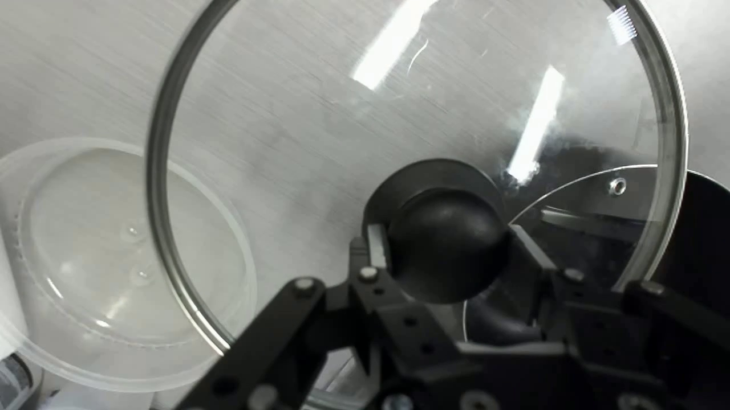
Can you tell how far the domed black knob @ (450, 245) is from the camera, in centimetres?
The domed black knob @ (450, 245) sits about 14.9 centimetres away.
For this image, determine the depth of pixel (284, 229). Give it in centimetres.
Roughly 42.2 centimetres from the viewpoint.
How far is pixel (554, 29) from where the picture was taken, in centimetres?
Pixel (554, 29) sits about 36.2 centimetres away.
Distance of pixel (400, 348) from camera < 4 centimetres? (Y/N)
N
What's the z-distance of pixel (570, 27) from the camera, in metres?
Estimated at 0.362 metres.
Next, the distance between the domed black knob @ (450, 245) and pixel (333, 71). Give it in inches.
They're about 10.3 inches apart.
